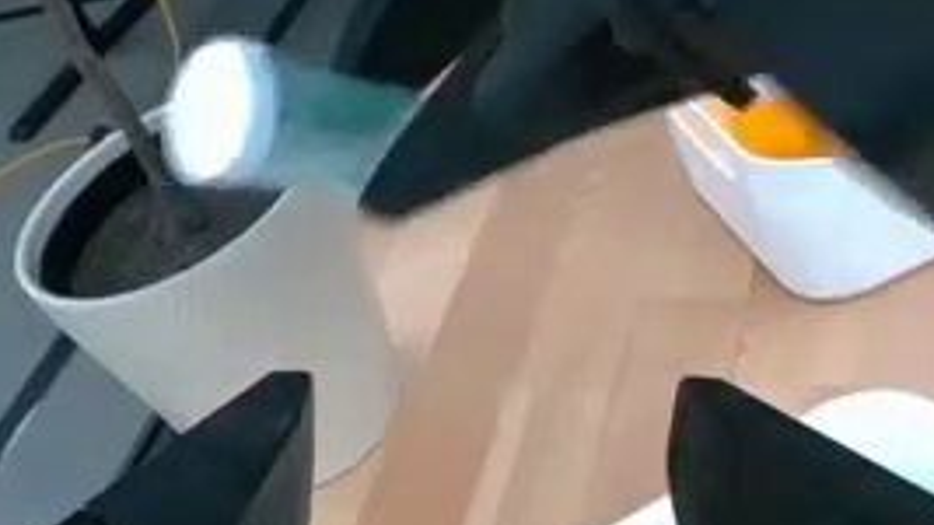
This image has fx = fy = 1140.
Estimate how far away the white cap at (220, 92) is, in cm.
20.7
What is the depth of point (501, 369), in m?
0.51
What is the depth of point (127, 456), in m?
1.91
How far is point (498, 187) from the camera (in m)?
0.61
